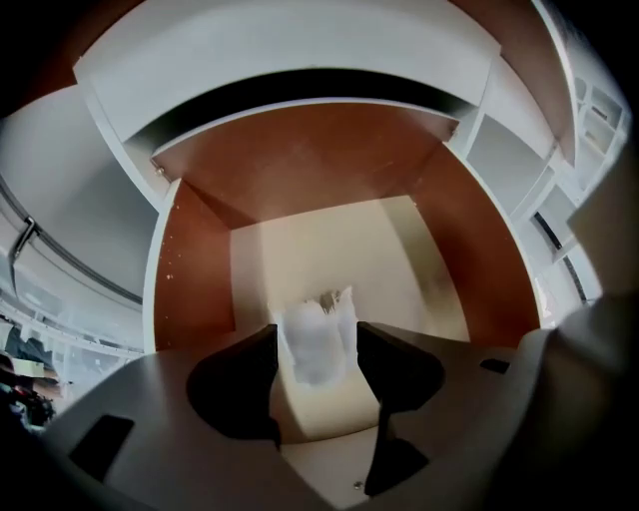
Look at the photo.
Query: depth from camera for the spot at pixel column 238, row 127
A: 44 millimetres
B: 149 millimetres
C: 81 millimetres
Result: C
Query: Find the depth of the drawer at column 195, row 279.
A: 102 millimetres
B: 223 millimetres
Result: A
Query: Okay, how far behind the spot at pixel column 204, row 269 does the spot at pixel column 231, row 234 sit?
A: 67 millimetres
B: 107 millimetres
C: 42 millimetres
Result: A
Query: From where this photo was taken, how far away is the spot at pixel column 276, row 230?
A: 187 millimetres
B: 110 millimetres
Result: A
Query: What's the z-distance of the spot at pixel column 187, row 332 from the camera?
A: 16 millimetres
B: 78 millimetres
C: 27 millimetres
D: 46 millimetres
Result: B
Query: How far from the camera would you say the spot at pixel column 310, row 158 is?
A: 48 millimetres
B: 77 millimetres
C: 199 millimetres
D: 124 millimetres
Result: D
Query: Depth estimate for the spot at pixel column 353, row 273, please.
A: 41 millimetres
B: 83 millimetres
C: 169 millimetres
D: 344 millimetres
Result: C
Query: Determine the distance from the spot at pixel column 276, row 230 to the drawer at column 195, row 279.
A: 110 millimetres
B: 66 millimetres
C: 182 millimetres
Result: A
